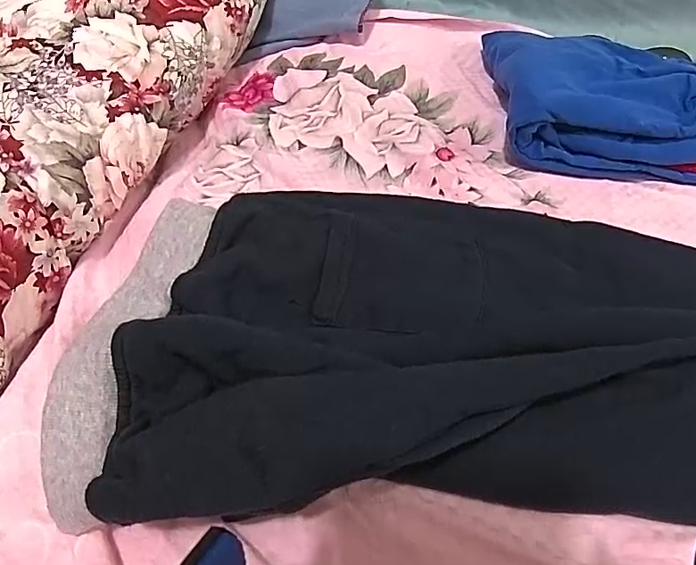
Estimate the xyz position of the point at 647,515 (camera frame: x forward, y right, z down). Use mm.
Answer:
(181, 118, 92)

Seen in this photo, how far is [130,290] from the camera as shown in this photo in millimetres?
271

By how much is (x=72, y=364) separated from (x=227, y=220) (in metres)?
0.118

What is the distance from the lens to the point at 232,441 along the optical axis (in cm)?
18.6

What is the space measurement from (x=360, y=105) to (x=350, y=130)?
27 millimetres

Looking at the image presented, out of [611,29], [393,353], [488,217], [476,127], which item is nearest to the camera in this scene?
[393,353]

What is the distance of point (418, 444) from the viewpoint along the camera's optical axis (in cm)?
17.6

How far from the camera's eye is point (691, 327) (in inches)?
8.76

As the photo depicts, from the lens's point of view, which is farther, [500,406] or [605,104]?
[605,104]

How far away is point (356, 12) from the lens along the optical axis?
48.1 centimetres

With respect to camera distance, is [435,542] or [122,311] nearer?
[435,542]

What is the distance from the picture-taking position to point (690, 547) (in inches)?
6.88

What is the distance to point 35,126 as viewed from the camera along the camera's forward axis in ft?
0.944

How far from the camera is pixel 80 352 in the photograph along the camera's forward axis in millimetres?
232

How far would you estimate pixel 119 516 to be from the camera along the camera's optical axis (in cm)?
17.4

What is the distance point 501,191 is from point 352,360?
0.634 feet

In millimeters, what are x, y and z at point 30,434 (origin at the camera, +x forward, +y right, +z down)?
(243, -168, 67)

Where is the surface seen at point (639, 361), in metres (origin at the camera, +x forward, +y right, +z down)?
(0.188, 0.111, 0.028)

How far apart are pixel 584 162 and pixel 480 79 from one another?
148 millimetres

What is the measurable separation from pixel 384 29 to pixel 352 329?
372 millimetres

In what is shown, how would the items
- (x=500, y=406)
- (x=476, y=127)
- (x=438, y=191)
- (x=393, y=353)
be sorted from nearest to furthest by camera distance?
1. (x=500, y=406)
2. (x=393, y=353)
3. (x=438, y=191)
4. (x=476, y=127)

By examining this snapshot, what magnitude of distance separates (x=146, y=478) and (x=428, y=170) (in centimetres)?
26.9

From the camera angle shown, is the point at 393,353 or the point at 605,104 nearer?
the point at 393,353
